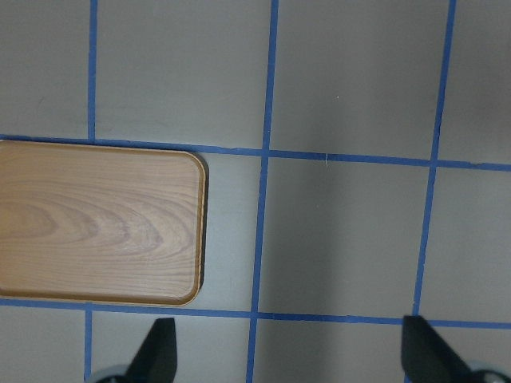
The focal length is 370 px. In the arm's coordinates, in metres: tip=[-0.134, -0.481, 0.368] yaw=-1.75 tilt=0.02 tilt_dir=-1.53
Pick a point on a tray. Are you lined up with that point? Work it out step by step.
Tray: at (97, 224)
Going straight down, the gripper lands at: (260, 207)
Gap right in the picture ≈ -0.233 m
Gap up in the picture ≈ -0.021 m
Picture right, in the arm's axes = (cos(yaw), sin(yaw)) = (cos(-1.75), sin(-1.75)) = (-0.178, -0.984)
Picture up, in the arm's axes = (-sin(yaw), cos(yaw)) = (0.984, -0.178)
Move = gap right × picture right + gap up × picture up = -0.233 × (-0.178, -0.984) + (-0.021) × (0.984, -0.178) = (0.021, 0.233) m
Goal = tip + move = (-0.134, -0.481) + (0.021, 0.233) = (-0.113, -0.248) m
Length of the move = √(0.021² + 0.233²) = 0.234 m
Lined up (within 0.02 m)? 0.234 ≥ 0.02, so no
